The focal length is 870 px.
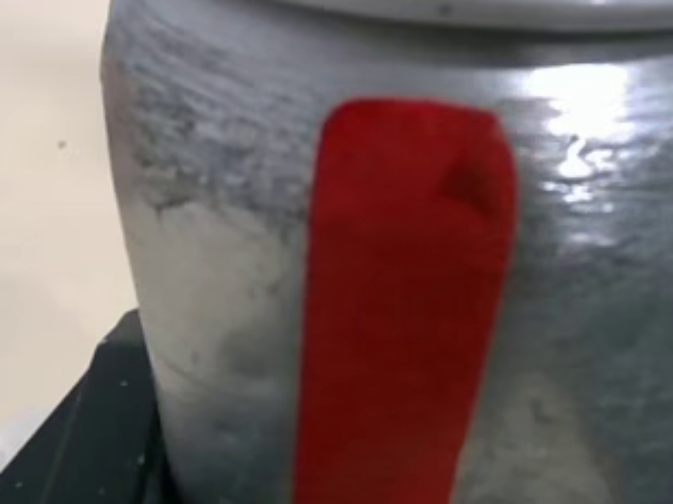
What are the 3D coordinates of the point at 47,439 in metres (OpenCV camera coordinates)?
(-0.023, 0.015, 0.067)

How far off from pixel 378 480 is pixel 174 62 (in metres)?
0.030

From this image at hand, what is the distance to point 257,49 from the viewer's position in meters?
0.053

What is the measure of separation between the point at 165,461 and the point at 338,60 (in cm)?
3.4

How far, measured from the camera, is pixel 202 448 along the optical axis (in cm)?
6.0

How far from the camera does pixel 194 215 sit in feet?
0.182

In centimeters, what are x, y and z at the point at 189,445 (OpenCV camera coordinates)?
(-1.1, 1.4, 6.1)

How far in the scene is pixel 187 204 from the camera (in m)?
0.056

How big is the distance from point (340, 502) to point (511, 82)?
0.029 meters

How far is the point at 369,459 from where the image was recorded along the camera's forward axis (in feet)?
0.181

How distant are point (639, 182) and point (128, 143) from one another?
0.033 metres

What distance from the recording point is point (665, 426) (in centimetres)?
5.6

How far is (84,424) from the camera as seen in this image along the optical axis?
2.65 inches

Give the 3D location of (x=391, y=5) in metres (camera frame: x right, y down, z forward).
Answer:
(0.003, -0.015, 0.051)

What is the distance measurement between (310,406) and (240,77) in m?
0.021

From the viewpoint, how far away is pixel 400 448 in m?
0.055

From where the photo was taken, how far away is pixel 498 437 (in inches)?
2.13
